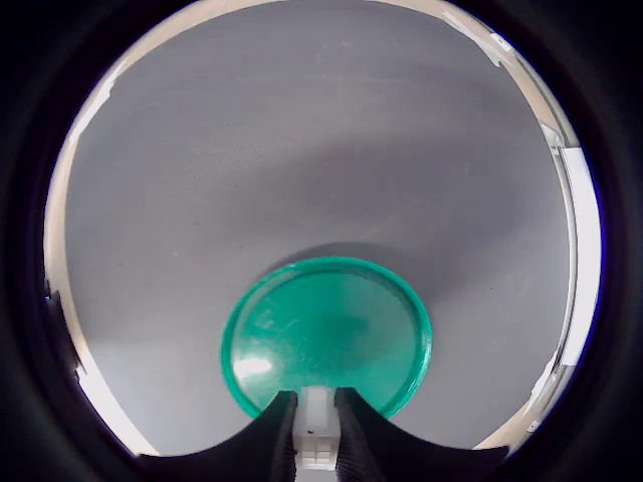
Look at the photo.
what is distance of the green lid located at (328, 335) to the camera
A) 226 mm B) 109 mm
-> B
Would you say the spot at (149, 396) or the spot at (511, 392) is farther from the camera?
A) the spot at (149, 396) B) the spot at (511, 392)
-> B
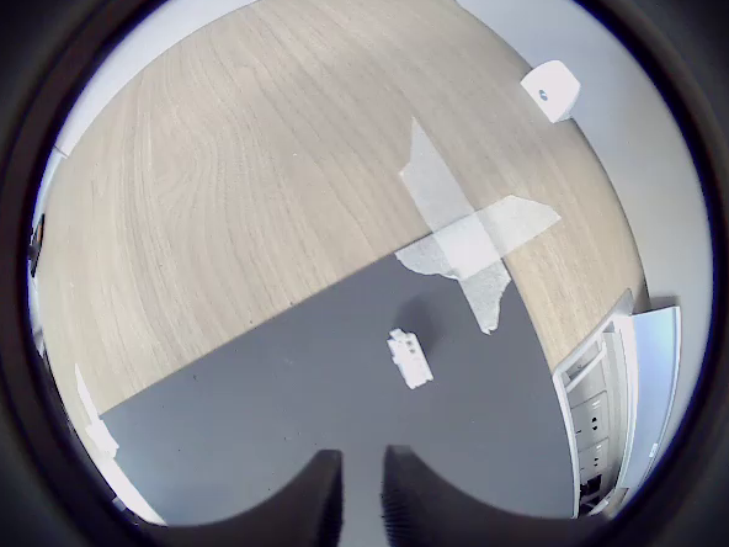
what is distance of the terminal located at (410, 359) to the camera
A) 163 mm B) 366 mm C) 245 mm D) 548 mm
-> A
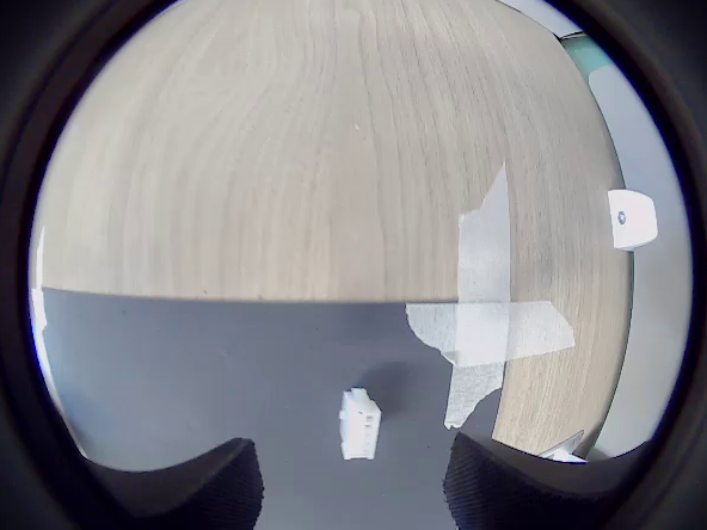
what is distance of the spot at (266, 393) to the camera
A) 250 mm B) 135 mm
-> B
